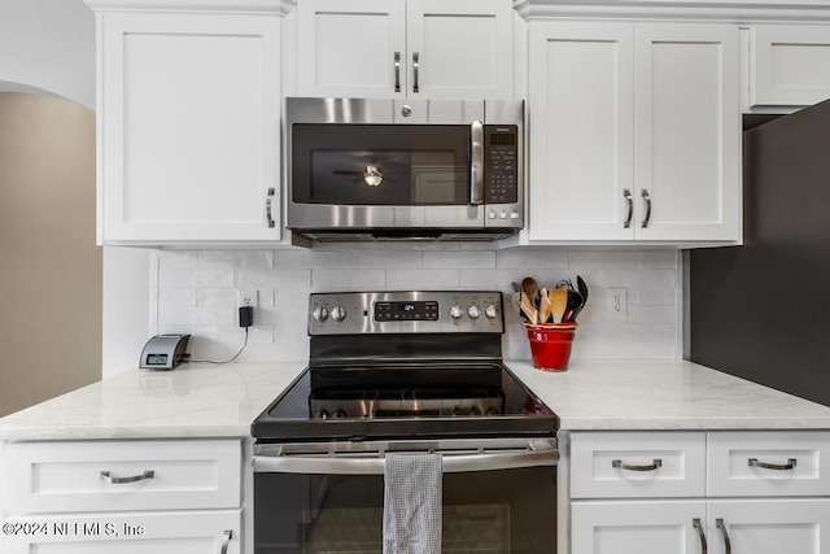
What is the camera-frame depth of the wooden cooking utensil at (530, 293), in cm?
182.3
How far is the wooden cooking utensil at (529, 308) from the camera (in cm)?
173.5
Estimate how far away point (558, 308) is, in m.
1.674
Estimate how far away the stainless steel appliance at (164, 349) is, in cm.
172.1
